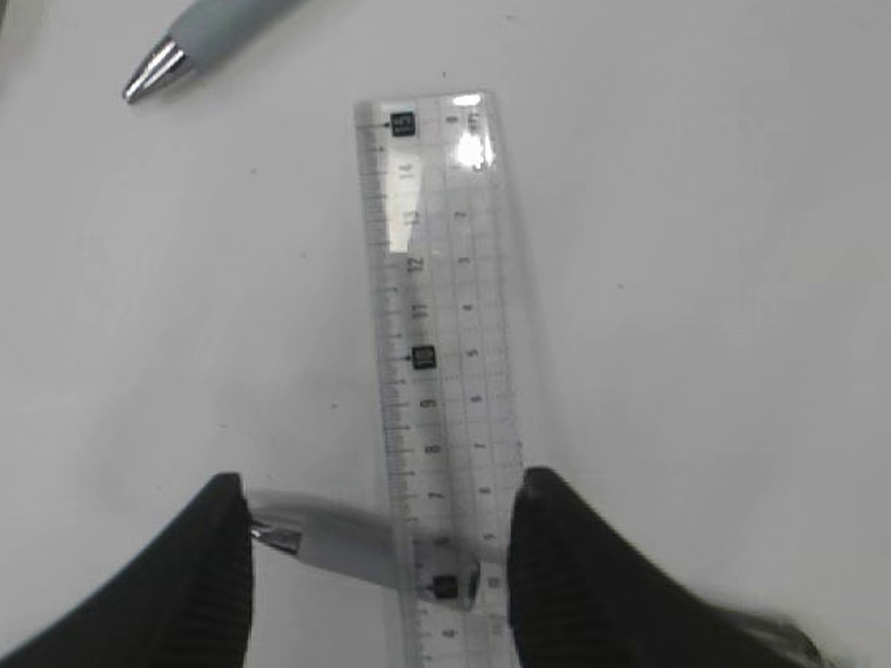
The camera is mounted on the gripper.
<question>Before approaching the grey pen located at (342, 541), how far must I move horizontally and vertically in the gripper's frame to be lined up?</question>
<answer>0.3 inches to the left, then 1.7 inches down</answer>
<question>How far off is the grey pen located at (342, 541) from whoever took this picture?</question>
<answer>6.9 inches</answer>
